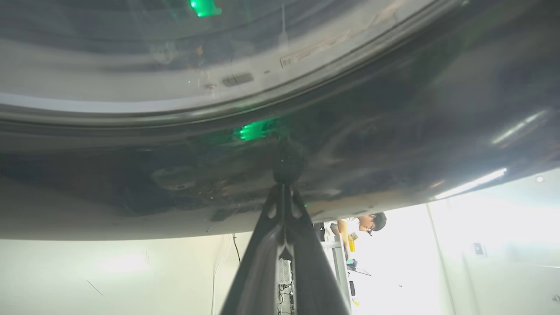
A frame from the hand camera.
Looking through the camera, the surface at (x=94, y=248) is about 485 mm away.
